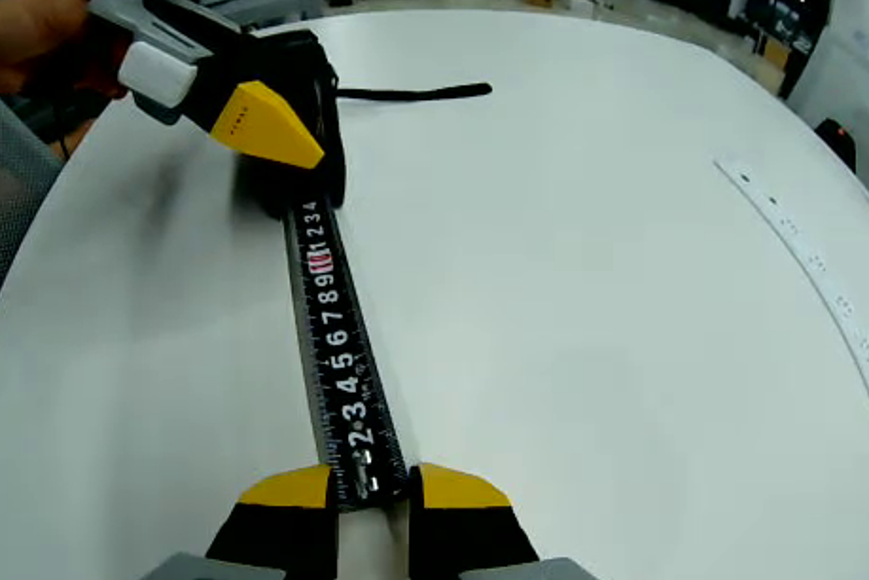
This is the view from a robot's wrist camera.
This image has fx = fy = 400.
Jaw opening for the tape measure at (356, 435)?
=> 25 mm wide.
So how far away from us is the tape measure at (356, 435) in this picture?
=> I'd say 117 mm.
